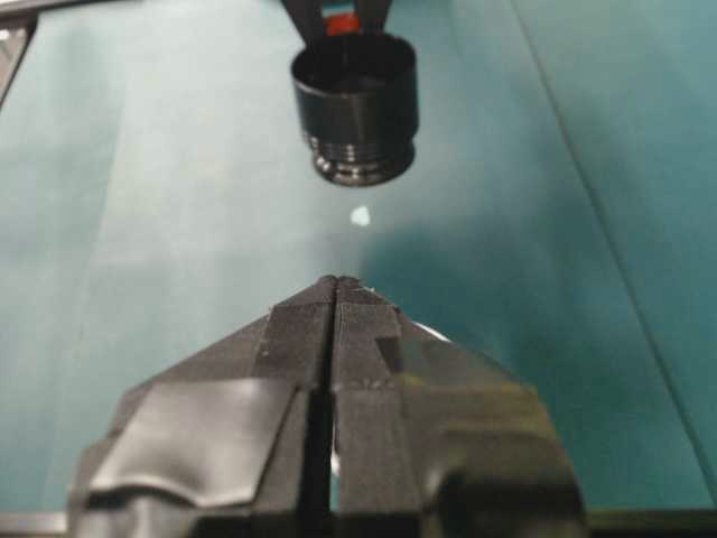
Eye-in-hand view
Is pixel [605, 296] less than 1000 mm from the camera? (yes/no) Yes.
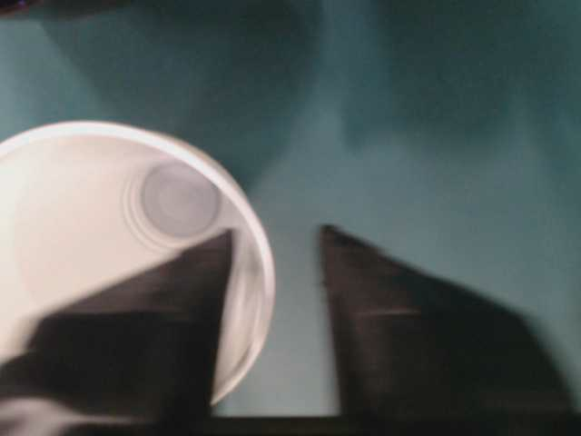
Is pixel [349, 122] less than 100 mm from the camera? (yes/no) No.
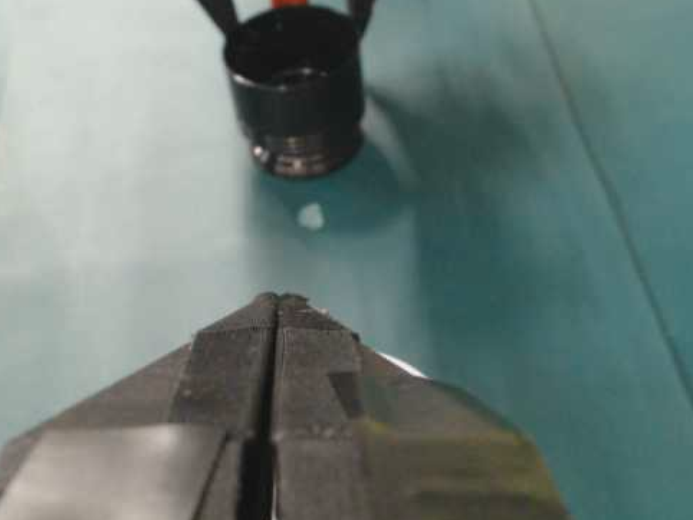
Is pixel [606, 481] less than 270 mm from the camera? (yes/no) No.
